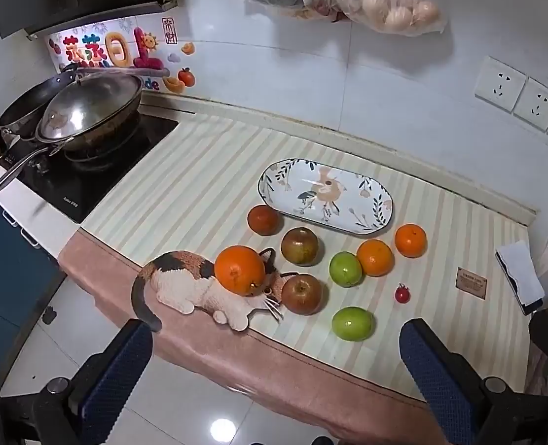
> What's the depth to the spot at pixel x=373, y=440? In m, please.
0.361
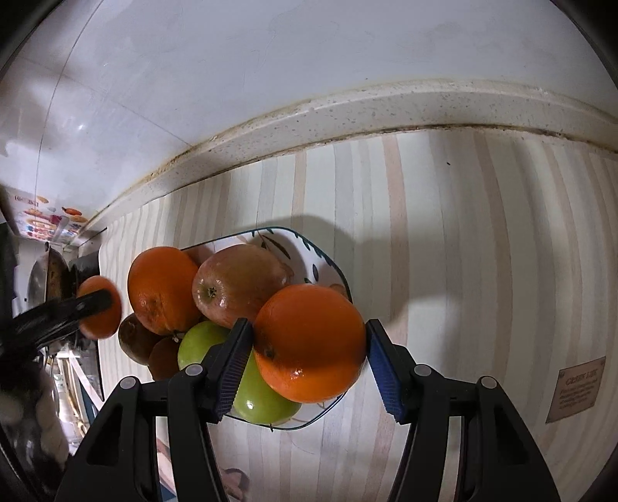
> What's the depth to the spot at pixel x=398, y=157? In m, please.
0.174
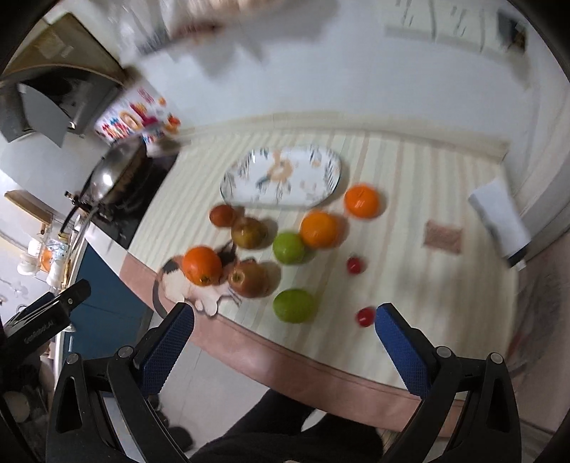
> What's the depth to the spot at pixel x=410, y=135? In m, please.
0.396
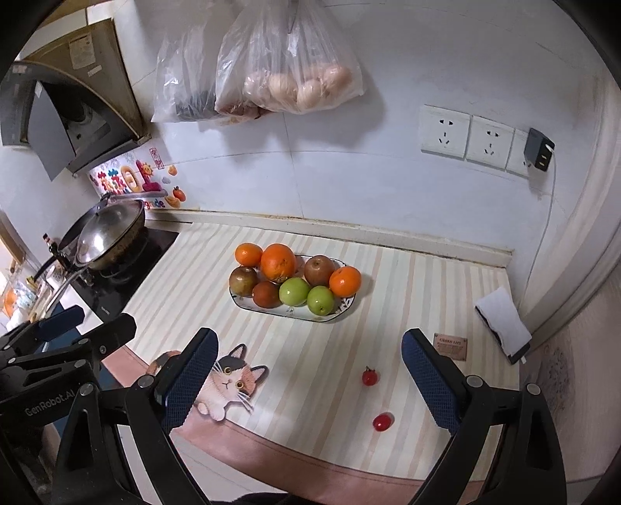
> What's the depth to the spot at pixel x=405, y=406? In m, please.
0.327
